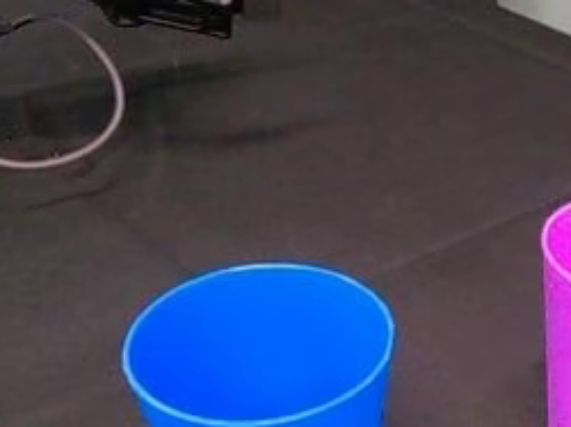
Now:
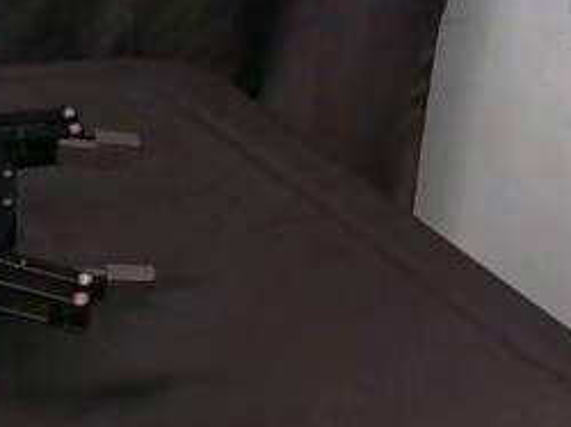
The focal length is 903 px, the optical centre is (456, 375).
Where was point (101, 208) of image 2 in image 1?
hidden
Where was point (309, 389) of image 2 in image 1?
[423, 123]
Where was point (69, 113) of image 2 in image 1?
out of view
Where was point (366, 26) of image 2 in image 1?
out of view
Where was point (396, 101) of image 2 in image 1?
out of view
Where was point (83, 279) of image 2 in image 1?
out of view
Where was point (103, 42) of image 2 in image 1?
out of view
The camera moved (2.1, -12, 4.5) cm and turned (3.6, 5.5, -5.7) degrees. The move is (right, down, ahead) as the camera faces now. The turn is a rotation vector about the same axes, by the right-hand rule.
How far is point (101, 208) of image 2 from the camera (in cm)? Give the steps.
Match in image 1: hidden, so can't triangulate
Depth: about 57.7 cm
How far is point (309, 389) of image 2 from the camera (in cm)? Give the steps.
Match in image 1: (423, 123)
Lens distortion: small
Without the rotation = (423, 123) rotated by (-3.6, -5.5, 5.7) degrees = (359, 175)
Parallax in y = 175 - 389 = -214 px
Pixels from centre = 175 - 375 = -200 px
Depth = (focal length * move down - pixels from centre * move ahead) / parallax = (903 * (-12) - (-200) * 4.5) / (-214) = (-10836 - (-900)) / (-214) = -9936 / (-214) = 46.4 cm
